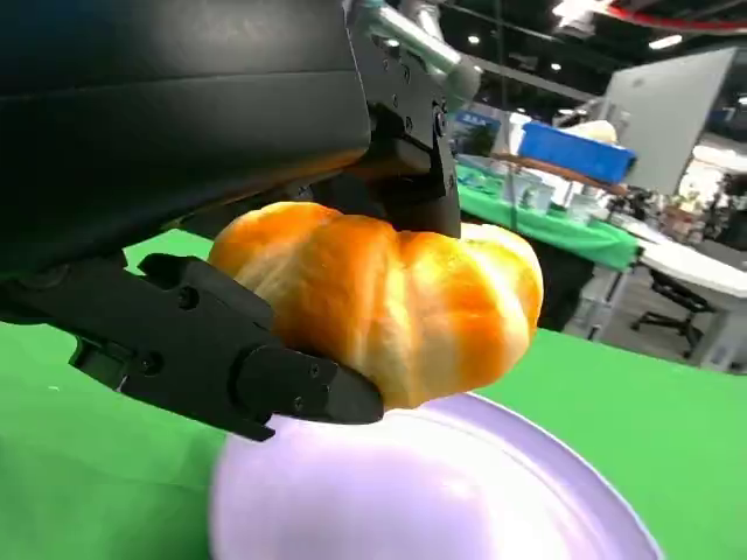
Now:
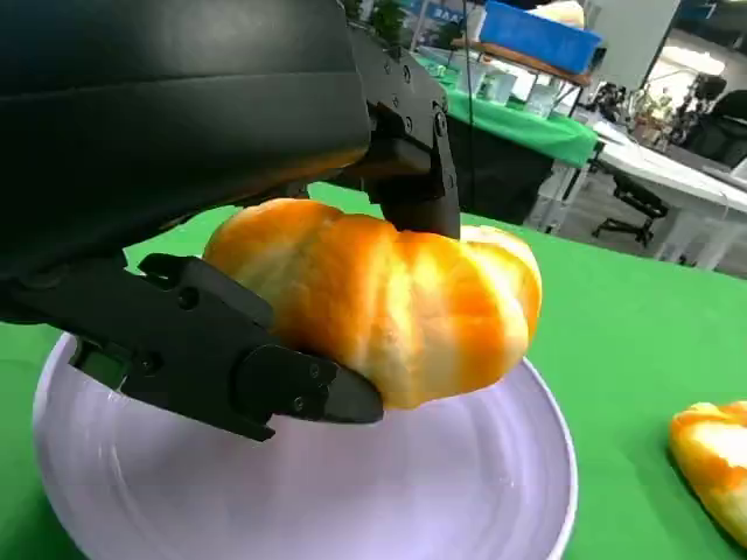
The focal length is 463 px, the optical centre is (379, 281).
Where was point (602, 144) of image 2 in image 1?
[642, 248]
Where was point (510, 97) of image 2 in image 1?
[550, 205]
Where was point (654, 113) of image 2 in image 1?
[683, 206]
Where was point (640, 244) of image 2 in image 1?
[684, 339]
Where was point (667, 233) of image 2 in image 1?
[716, 334]
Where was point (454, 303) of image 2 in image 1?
moved
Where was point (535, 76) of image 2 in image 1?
[569, 183]
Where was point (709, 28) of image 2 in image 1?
[731, 128]
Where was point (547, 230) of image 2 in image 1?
[592, 332]
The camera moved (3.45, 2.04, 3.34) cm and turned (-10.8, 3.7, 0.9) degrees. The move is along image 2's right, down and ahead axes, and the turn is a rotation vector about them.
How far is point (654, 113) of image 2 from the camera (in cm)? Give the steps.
Same point in image 1: (683, 206)
Lens distortion: small
Without the rotation = (683, 206) rotated by (10.8, -3.7, -0.9) degrees = (654, 113)
Parallax in x = 654 - 654 = 0 px, too small to triangulate
Depth ≈ 456.8 cm
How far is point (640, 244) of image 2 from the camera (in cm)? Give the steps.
Same point in image 1: (684, 339)
Lens distortion: small
Without the rotation = (684, 339) rotated by (10.8, -3.7, -0.9) degrees = (642, 246)
Parallax in x = 642 - 640 = 2 px, too small to triangulate
Depth ≈ 317.9 cm
